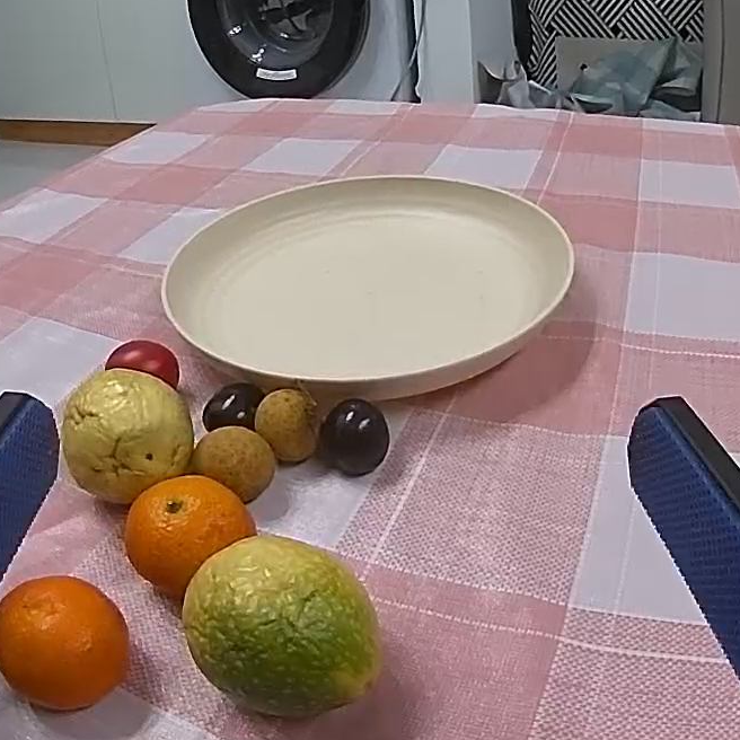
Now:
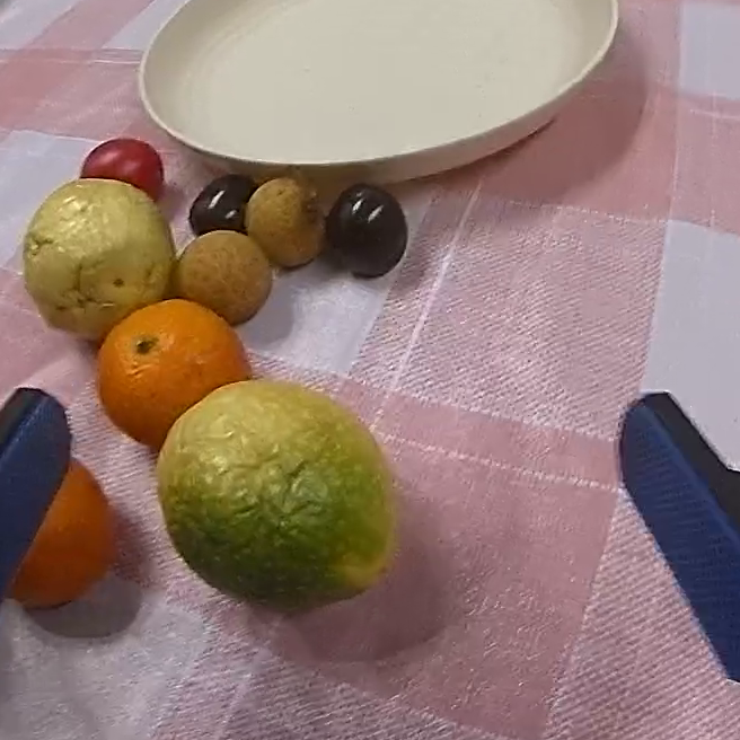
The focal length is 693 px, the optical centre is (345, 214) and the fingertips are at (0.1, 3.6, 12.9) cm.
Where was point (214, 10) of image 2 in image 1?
[228, 237]
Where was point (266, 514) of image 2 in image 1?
[284, 628]
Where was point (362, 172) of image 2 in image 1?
[355, 389]
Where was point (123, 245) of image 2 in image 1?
[157, 425]
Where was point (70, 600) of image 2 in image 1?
[82, 708]
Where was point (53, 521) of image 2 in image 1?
[71, 640]
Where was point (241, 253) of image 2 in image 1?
[253, 444]
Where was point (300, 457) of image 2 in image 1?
[311, 587]
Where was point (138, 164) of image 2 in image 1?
[158, 363]
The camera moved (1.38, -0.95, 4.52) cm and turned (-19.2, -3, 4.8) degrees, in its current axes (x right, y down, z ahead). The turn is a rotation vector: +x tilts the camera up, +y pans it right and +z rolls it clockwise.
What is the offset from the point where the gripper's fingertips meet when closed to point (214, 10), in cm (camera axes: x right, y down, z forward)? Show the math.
In image 1: (228, 237)
Lens distortion: too large to triangulate
Estimated depth: about 32.5 cm
Right of the camera: about -6.4 cm
Down from the camera: about -10.0 cm
Offset = (right, down, depth) - fingertips = (-6.4, -10.0, 32.5) - (0.1, 3.6, 12.9) = (-6.5, -13.6, 19.6) cm
Between the fingers? no
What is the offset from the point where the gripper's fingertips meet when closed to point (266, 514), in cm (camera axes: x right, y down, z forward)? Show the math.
In image 1: (284, 628)
Lens distortion: too large to triangulate
Estimated depth: about 11.3 cm
Right of the camera: about -1.4 cm
Down from the camera: about 5.3 cm
Offset = (right, down, depth) - fingertips = (-1.4, 5.3, 11.3) - (0.1, 3.6, 12.9) = (-1.5, 1.7, -1.6) cm
Between the fingers? maybe
